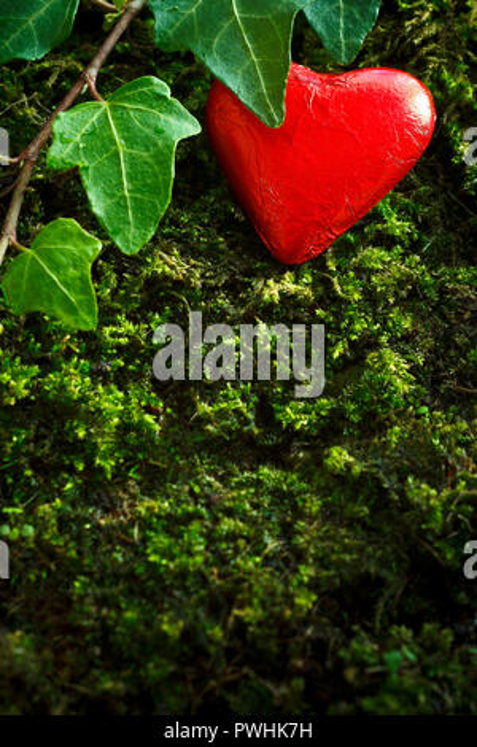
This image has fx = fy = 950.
To fit around the red foil-wrapped heart at x=320, y=153, the fingers should spread 4.1cm.
The width of the green ivy leaf at x=124, y=156 is 2.9cm.
The photo places the green ivy leaf at x=124, y=156 at a depth of 16.8cm.
